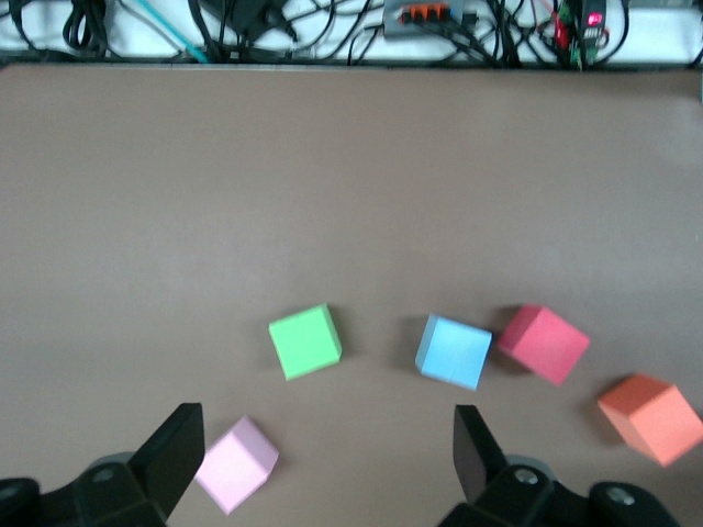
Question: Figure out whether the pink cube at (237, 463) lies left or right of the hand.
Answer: Left.

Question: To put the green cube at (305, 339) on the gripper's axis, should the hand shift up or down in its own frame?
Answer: Down.

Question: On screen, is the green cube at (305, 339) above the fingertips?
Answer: Yes.

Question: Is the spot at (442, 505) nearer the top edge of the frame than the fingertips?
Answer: No.

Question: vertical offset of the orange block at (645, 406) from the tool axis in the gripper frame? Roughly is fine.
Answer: 0.11 meters down.

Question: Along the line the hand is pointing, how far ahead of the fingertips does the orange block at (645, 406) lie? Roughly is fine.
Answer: 0.27 meters.

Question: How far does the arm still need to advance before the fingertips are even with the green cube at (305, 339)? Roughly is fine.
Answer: 0.29 meters.

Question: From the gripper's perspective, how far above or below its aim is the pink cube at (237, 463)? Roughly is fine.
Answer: 0.17 meters down.

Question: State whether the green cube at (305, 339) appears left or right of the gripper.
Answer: Left.

